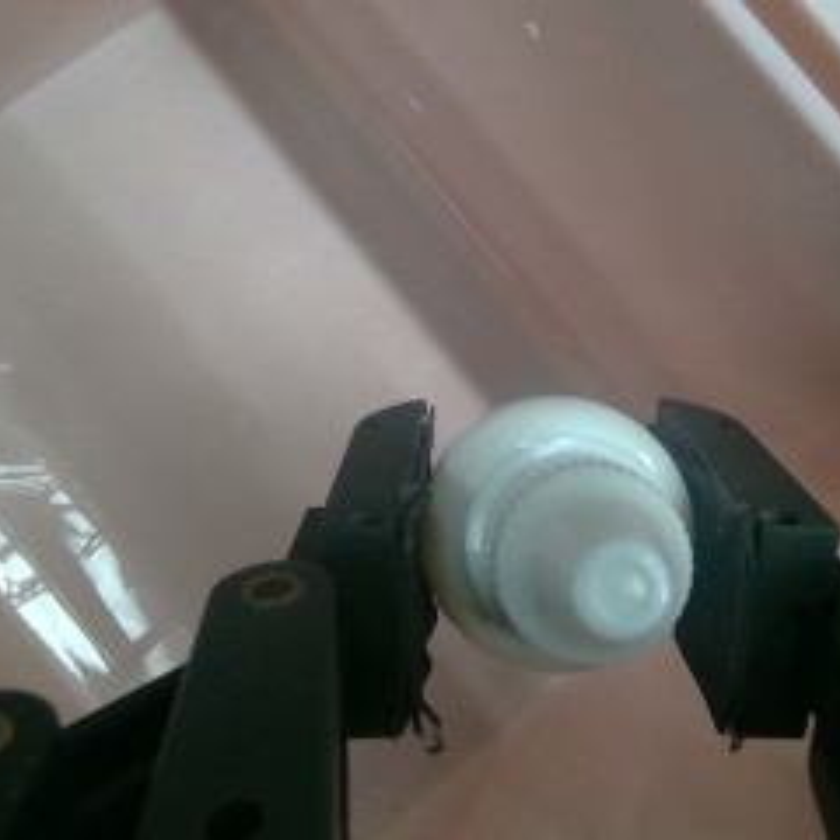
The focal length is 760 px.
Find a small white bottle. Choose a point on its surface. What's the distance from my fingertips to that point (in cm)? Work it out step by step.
Where the fingertips would meet: at (538, 463), depth ≈ 11.2 cm
Small white bottle: at (561, 533), depth ≈ 7.6 cm
Ahead = object depth - fingertip depth = 7.6 - 11.2 = -3.6 cm
Right of the fingertips ≈ 0.0 cm
Down from the fingertips ≈ 0.5 cm
Distance = √(ahead² + right² + down²) = √((-3.6)² + 0.0² + 0.5²) = 3.6 cm
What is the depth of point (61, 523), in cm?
18.6
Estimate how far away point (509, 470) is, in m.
0.083
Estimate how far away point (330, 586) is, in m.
0.072
